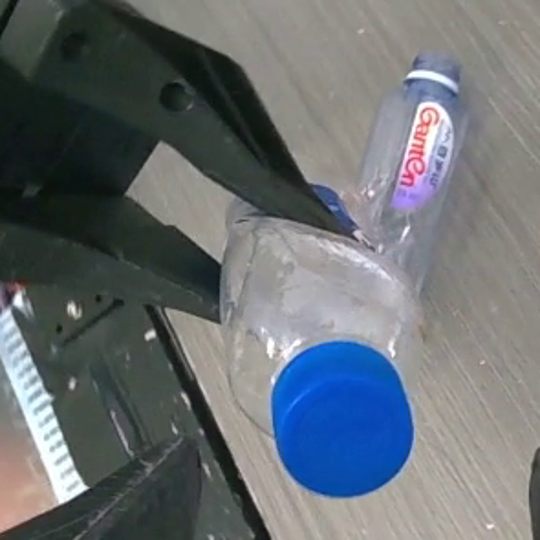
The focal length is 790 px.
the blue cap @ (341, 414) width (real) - 28 millimetres
